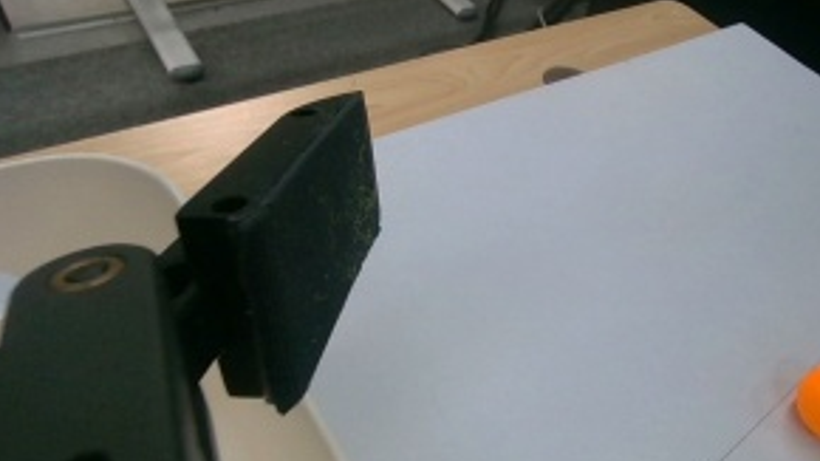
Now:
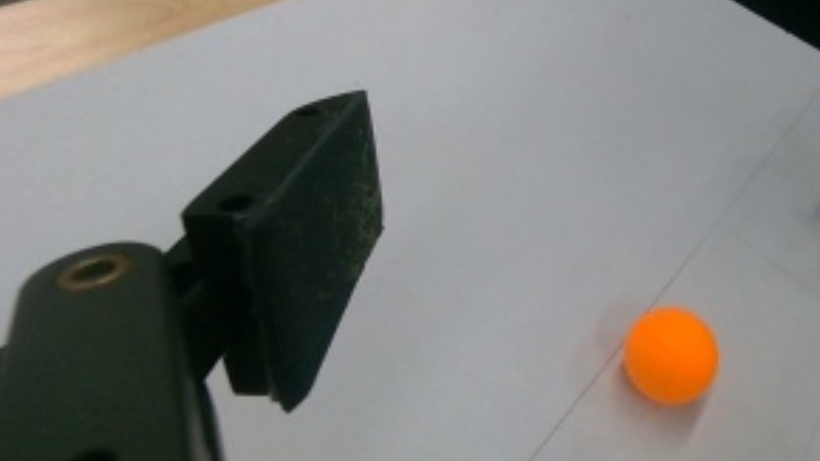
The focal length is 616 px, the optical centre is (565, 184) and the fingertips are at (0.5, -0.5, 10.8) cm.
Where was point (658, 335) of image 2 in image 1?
out of view
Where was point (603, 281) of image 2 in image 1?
[776, 339]
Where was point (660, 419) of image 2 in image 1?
out of view
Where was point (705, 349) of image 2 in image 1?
out of view
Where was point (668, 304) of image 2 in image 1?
out of view
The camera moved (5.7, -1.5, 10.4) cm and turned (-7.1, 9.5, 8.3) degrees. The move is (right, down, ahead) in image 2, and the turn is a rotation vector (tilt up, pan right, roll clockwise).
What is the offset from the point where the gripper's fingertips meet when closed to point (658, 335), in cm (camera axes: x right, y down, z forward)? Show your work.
Same point in image 1: out of view, so can't triangulate
Depth by eye ≈ 25.2 cm
Right of the camera = (x - centre x) · depth / focal length = (658 - 565) · 25.2 / 616 = 3.8 cm
Down from the camera = (y - centre y) · depth / focal length = (335 - 184) · 25.2 / 616 = 6.2 cm
From the fingertips = (right, down, depth) - fingertips = (3.8, 6.2, 25.2) - (0.5, -0.5, 10.8) = (3.3, 6.7, 14.4) cm
If I closed now, would that point be between the fingertips? no
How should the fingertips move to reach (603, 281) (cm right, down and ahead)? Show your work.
Same point in image 1: (776, 339)
Lens distortion: small
Without the rotation = (776, 339) rotated by (7.1, -9.5, -8.3) degrees = (678, 232)
Parallax in x = 678 - 603 = 75 px
Pixels from centre = 678 - 565 = 113 px
Depth = (focal length · move right - pixels from centre · move ahead) / parallax = (616 · 5.7 - 113 · 10.4) / 75 = (3511.2 - 1175.2) / 75 = 2336 / 75 = 31.1 cm
Right of the camera = (x - centre x) · depth / focal length = (603 - 565) · 31.1 / 616 = 1.9 cm
Down from the camera = (y - centre y) · depth / focal length = (281 - 184) · 31.1 / 616 = 4.9 cm
From the fingertips = (right, down, depth) - fingertips = (1.9, 4.9, 31.1) - (0.5, -0.5, 10.8) = (1.4, 5.4, 20.3) cm
If I closed now, would that point be between the fingertips? no
